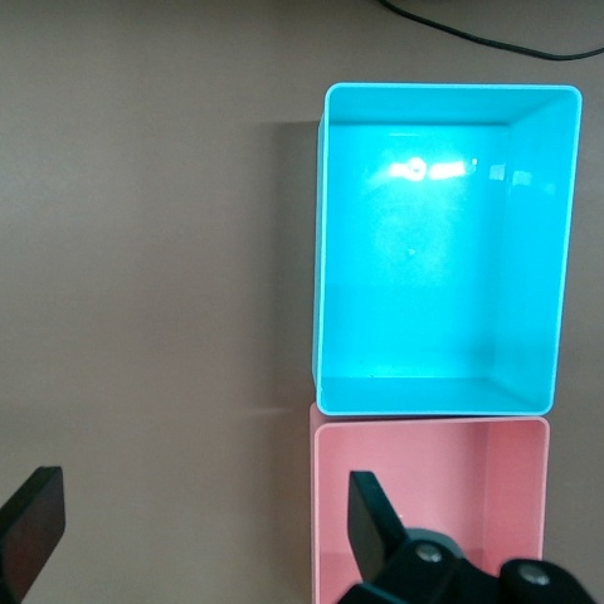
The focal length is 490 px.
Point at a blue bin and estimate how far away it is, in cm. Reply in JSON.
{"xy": [447, 179], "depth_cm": 55.8}
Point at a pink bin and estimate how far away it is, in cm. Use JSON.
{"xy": [467, 478], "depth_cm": 60.0}
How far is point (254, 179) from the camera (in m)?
0.56
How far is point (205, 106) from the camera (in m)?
0.55
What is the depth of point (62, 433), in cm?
59.0
